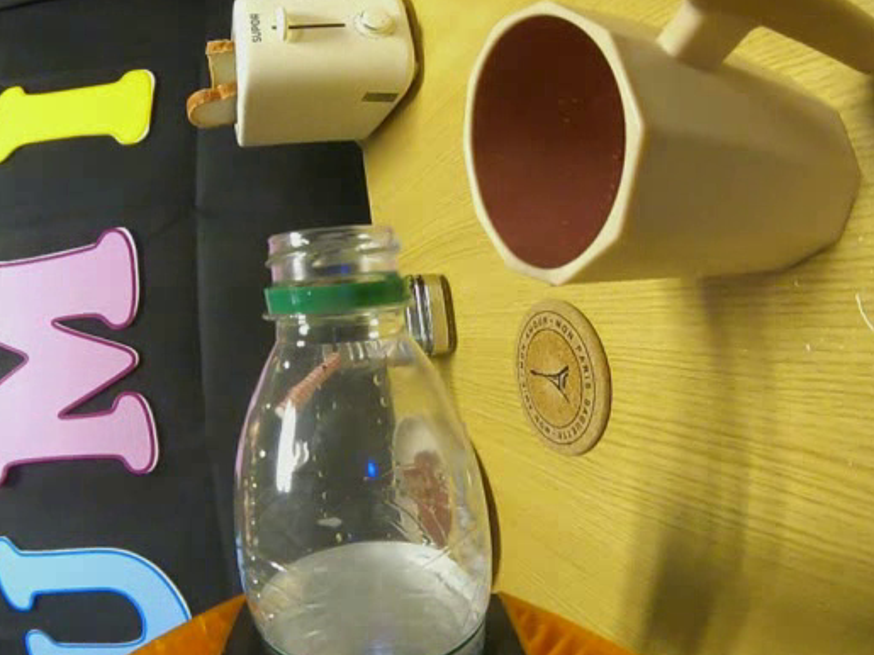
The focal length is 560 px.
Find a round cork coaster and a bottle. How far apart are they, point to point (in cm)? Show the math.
Round cork coaster: pixel (560, 360), depth: about 29.1 cm
Bottle: pixel (364, 521), depth: about 10.5 cm
Gap in the image plane: about 10.8 cm
Depth gap = 29.1 - 10.5 = 18.6 cm
Distance = sqrt(gap in the image plane^2 + depth gap^2) = sqrt(10.8^2 + 18.6^2) = 21.5 cm
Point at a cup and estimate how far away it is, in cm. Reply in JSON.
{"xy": [659, 165], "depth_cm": 9.1}
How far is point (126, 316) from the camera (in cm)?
65.4
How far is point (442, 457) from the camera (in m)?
0.11
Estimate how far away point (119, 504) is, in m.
0.64
